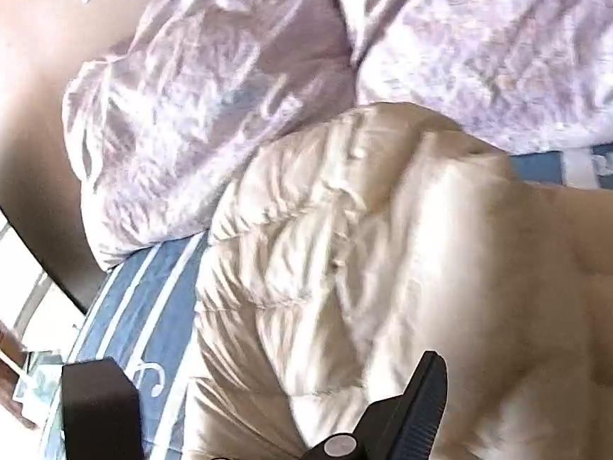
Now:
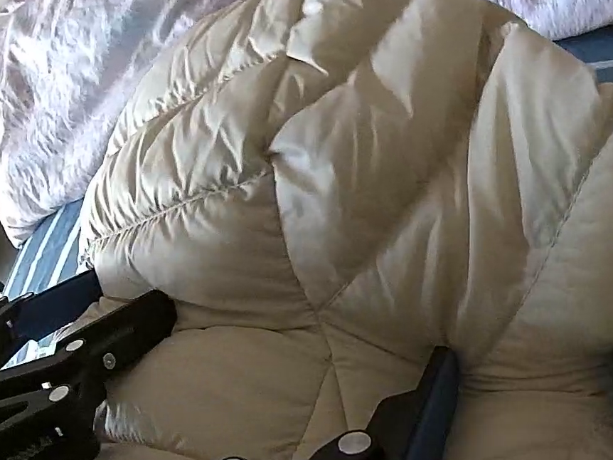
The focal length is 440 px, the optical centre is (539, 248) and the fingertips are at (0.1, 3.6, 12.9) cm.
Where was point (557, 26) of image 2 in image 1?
[611, 131]
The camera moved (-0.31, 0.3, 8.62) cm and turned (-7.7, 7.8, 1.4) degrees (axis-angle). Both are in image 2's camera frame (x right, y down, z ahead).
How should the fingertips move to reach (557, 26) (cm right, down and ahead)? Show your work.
In image 1: (611, 131)
Lens distortion: too large to triangulate
Depth by eye ≈ 30.0 cm
Right of the camera ≈ 1.3 cm
Down from the camera ≈ -16.6 cm
From the fingertips = (right, down, depth) - fingertips = (1.3, -16.6, 30.0) - (0.1, 3.6, 12.9) = (1.2, -20.2, 17.1) cm
If I closed now, would that point be between the fingertips? no
